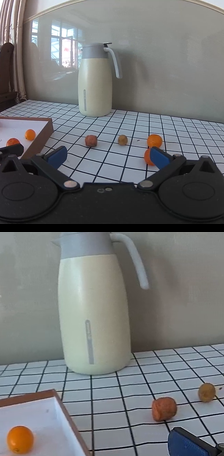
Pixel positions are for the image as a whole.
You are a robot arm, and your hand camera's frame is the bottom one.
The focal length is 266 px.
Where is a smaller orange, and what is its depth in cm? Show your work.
Location: (20, 440)
Edge pixels: (6, 440), (34, 440)
Size in the image = 34 − 6 = 28 px
Physical size ≈ 3.1 cm
Distance from the camera = focal length × physical size / size in the image = 266 × 3.1 / 28 = 29.4 cm
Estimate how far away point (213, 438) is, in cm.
27.5
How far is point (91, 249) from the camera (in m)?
0.420
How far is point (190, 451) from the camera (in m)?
0.110
